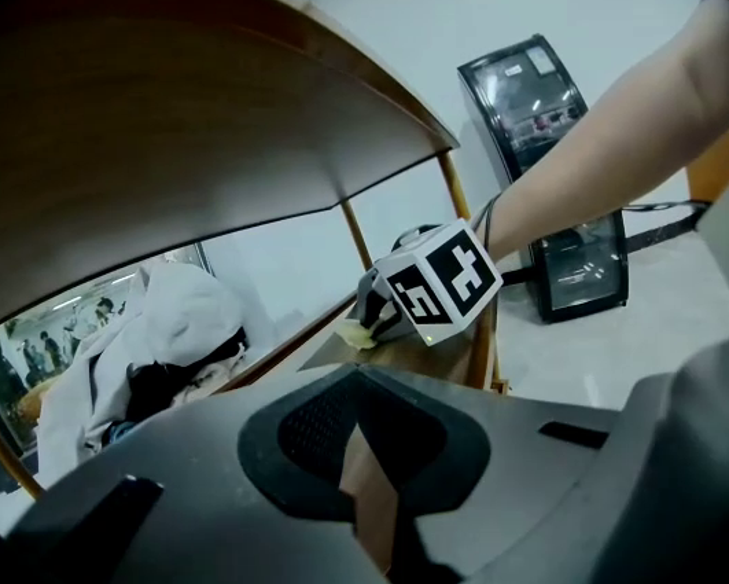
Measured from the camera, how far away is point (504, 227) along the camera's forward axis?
0.567 feet

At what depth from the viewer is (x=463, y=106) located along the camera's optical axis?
770 mm

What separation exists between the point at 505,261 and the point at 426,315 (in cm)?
117.9

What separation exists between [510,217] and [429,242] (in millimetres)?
100

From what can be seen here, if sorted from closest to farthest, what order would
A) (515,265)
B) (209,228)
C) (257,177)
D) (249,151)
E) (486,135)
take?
(249,151) → (257,177) → (209,228) → (486,135) → (515,265)

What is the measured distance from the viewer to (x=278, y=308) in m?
0.504

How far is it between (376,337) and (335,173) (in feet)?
0.719

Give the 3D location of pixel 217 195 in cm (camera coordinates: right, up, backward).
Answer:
(-11.5, 7.3, -12.8)

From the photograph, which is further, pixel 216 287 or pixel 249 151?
pixel 216 287

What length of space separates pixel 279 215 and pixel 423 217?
94.3 cm

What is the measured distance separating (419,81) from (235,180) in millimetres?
1312

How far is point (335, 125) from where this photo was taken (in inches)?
4.10

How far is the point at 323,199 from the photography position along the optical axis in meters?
0.309

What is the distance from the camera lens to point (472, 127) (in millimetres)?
806

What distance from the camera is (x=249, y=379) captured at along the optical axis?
0.273 metres

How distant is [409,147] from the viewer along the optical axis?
200 mm

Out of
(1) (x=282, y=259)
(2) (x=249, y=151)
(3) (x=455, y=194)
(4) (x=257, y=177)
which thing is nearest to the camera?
(2) (x=249, y=151)

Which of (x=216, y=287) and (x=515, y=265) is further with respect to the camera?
(x=515, y=265)

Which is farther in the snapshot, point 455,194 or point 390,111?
point 455,194

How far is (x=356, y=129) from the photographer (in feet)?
0.389

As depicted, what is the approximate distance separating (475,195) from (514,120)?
0.475 m

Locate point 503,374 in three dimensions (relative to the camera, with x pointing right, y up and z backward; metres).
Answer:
(0.465, -0.286, -0.623)

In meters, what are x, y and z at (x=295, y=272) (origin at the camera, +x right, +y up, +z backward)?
(-0.196, 0.053, -0.570)
